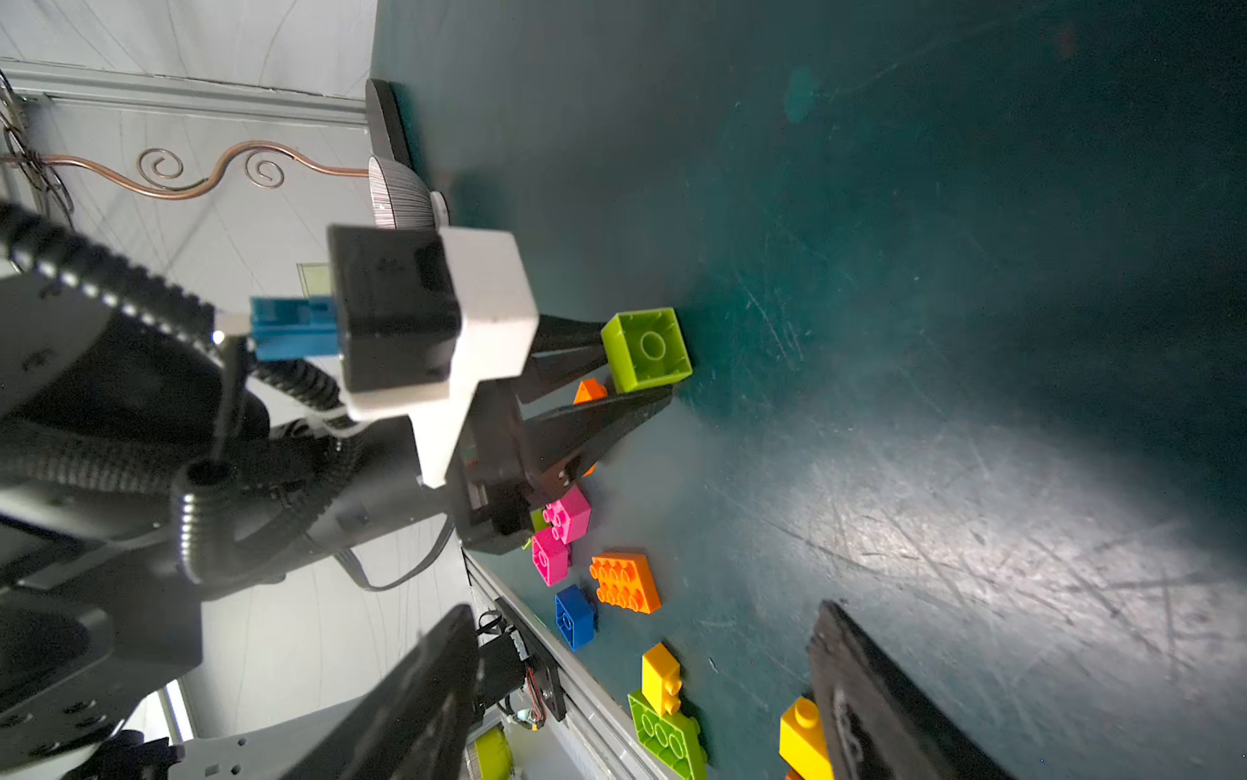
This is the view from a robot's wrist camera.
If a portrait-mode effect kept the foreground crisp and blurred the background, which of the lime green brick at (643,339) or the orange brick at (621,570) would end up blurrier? the orange brick
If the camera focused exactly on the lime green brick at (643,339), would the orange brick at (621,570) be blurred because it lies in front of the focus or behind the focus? behind the focus
